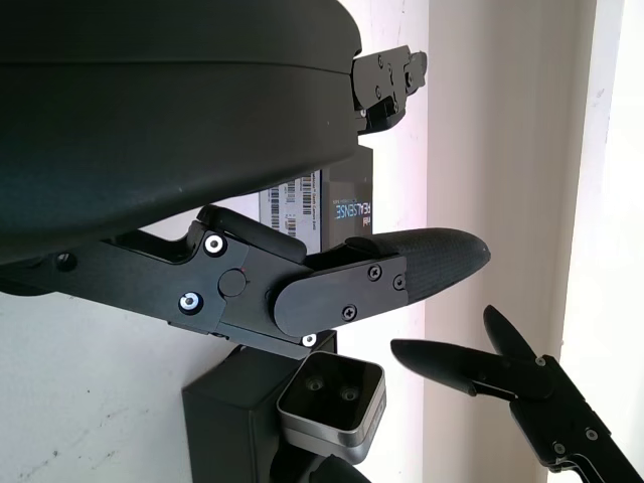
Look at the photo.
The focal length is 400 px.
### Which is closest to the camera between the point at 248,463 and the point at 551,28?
The point at 248,463

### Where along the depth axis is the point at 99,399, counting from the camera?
9.7 cm

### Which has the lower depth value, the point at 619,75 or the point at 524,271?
The point at 619,75

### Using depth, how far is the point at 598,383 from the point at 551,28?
28.7 cm

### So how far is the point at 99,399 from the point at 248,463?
4.5 cm

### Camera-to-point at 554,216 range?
30.1 cm

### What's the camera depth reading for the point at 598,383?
32.9 cm

